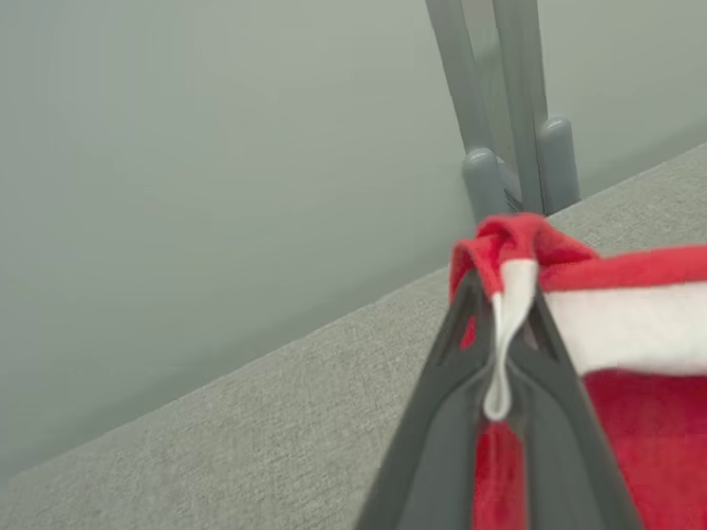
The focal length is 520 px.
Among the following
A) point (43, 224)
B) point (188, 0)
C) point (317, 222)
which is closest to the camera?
point (188, 0)

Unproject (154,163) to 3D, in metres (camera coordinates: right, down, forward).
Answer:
(-0.147, -0.078, 0.437)

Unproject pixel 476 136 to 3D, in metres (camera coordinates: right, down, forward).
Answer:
(0.117, -0.125, 0.487)

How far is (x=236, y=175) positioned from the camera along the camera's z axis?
45.8cm

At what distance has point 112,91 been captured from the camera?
39.9 centimetres

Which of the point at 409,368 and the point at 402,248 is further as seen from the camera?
the point at 402,248

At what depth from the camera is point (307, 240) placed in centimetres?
51.0

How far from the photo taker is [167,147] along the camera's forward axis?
16.98 inches

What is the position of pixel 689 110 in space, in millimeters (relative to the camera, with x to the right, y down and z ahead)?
(381, -180, 520)

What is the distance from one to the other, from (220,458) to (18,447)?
1.349 feet

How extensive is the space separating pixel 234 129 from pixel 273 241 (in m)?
0.11

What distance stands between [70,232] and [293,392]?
30.1 centimetres

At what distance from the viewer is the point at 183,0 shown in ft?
1.22

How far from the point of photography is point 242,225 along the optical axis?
0.49m

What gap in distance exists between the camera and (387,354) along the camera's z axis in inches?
9.06

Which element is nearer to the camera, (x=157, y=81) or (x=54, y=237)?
(x=157, y=81)

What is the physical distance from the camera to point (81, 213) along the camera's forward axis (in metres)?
0.45

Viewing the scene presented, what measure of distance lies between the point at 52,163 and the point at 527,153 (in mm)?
402

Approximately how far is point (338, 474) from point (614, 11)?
46.1cm

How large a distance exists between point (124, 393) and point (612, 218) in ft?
1.58

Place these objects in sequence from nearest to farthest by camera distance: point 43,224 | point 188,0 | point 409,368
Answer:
1. point 409,368
2. point 188,0
3. point 43,224

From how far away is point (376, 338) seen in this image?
0.24 meters

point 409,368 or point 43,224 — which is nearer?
point 409,368
